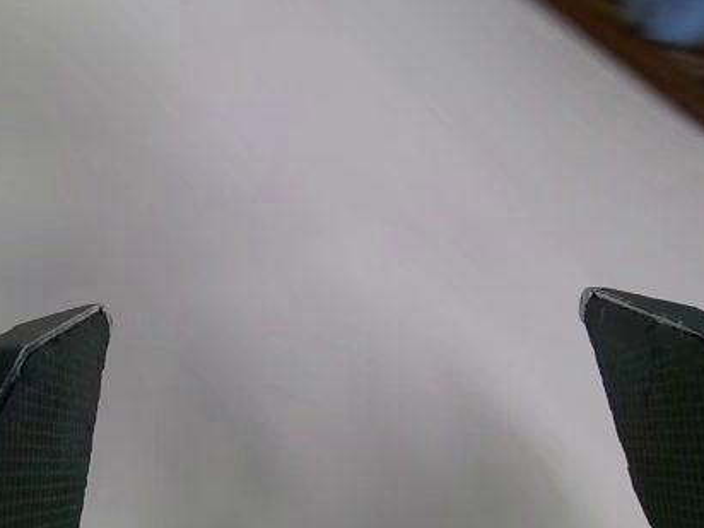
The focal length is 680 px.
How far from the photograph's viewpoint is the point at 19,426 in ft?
0.217

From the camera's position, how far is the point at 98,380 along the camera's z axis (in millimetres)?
95

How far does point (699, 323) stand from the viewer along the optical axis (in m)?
0.082

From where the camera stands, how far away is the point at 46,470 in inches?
2.86

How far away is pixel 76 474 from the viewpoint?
83mm

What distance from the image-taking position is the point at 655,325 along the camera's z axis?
0.286ft

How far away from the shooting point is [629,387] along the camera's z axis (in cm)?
9.4
